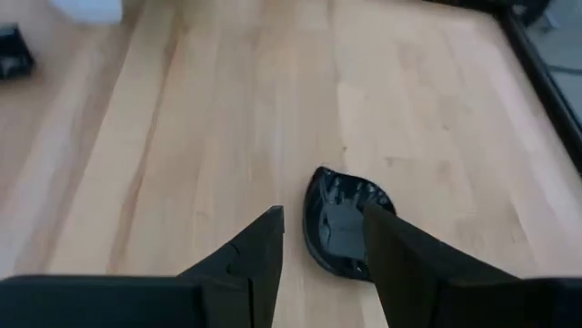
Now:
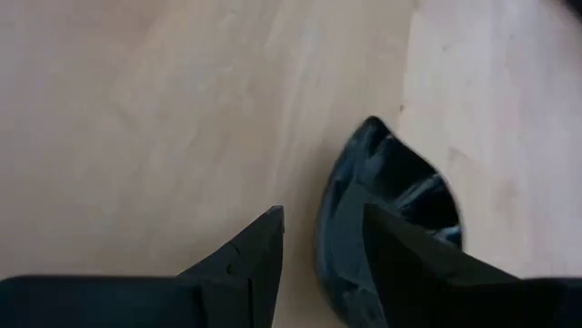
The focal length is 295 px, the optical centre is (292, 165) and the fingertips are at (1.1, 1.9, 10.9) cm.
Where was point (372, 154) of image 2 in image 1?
[329, 191]
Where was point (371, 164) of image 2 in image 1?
[330, 196]
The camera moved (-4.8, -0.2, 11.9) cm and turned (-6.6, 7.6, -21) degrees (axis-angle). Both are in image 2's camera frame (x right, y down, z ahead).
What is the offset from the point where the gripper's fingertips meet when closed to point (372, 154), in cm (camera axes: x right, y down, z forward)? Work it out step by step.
Match in image 1: (329, 191)
Lens distortion: small
Without the rotation = (329, 191) rotated by (6.6, -7.6, 21) degrees = (285, 162)
Disparity in x = 285 - 372 = -87 px
Pixels from centre = 285 - 292 = -7 px
Depth = (focal length * move right - pixels from centre * move ahead) / disparity = (295 * (-4.8) - (-7) * 11.9) / (-87) = (-1416 - (-83.3)) / (-87) = -1332.7 / (-87) = 15.3 cm
Right of the camera = (x - centre x) * depth / focal length = (372 - 292) * 15.3 / 295 = 4.1 cm
Down from the camera = (y - centre y) * depth / focal length = (154 - 165) * 15.3 / 295 = -0.6 cm
From the fingertips = (right, down, depth) - fingertips = (4.1, -0.6, 15.3) - (1.1, 1.9, 10.9) = (3.0, -2.5, 4.4) cm
Between the fingers? no
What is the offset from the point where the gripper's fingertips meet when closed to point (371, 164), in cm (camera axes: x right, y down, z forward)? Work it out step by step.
Match in image 1: (330, 196)
Lens distortion: small
Without the rotation = (330, 196) rotated by (6.6, -7.6, 21) degrees = (284, 167)
Disparity in x = 284 - 371 = -87 px
Pixels from centre = 284 - 292 = -8 px
Depth = (focal length * move right - pixels from centre * move ahead) / disparity = (295 * (-4.8) - (-8) * 11.9) / (-87) = (-1416 - (-95.2)) / (-87) = -1320.8 / (-87) = 15.2 cm
Right of the camera = (x - centre x) * depth / focal length = (371 - 292) * 15.2 / 295 = 4.1 cm
Down from the camera = (y - centre y) * depth / focal length = (164 - 165) * 15.2 / 295 = -0.1 cm
From the fingertips = (right, down, depth) - fingertips = (4.1, -0.1, 15.2) - (1.1, 1.9, 10.9) = (3.0, -2.0, 4.3) cm
Between the fingers? no
